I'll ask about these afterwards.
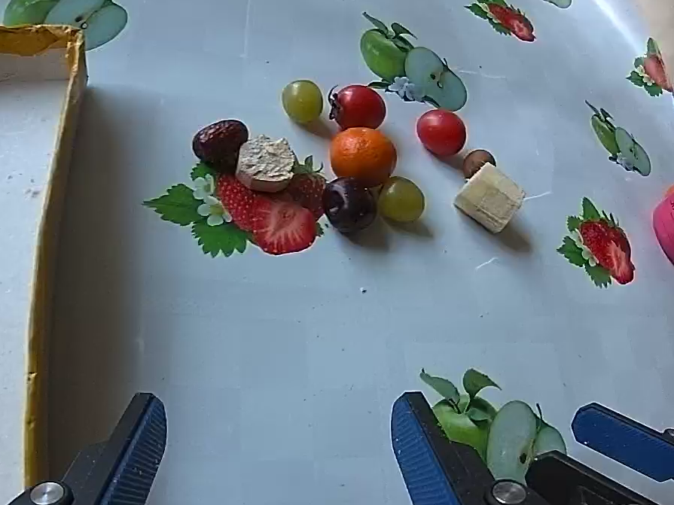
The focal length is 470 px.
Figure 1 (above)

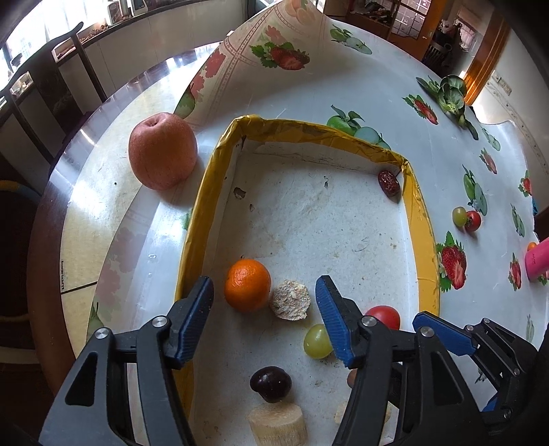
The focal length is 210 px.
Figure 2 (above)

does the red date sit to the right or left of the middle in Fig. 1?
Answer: left
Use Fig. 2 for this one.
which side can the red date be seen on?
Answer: right
